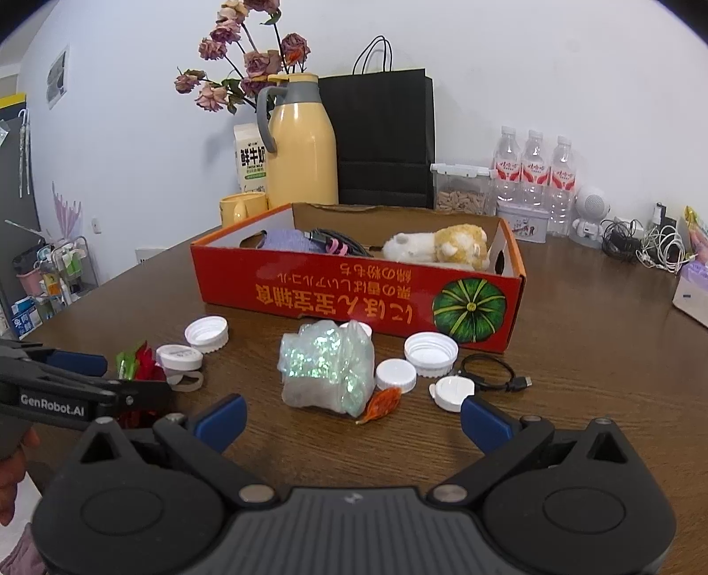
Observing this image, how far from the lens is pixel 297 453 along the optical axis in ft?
0.603

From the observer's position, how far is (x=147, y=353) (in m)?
0.198

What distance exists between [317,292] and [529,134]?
61.1cm

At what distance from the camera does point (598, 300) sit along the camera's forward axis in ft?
1.134

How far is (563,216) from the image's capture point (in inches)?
22.98

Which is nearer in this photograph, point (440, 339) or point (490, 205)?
point (440, 339)

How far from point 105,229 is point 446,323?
167.9 centimetres

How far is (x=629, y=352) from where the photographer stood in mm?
247

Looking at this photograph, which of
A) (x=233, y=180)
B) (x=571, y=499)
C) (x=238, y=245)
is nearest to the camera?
(x=571, y=499)

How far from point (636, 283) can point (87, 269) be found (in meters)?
2.226

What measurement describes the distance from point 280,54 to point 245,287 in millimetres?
539

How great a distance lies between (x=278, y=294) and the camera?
1.012 feet

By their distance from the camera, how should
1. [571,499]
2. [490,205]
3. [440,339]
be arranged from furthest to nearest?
[490,205]
[440,339]
[571,499]

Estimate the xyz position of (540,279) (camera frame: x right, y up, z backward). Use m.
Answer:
(0.257, 0.056, -0.402)

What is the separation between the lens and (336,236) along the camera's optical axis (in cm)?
42.9

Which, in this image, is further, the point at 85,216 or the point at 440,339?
the point at 85,216

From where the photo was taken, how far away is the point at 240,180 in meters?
0.658

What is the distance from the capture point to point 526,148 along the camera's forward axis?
1.875ft

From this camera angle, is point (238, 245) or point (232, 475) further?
point (238, 245)

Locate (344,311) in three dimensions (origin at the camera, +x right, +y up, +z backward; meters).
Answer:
(-0.010, 0.007, -0.292)

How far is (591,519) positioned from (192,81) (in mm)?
927

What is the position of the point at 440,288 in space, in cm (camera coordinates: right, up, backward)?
(6.6, 2.4, -24.8)

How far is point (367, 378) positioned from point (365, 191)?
0.555 metres
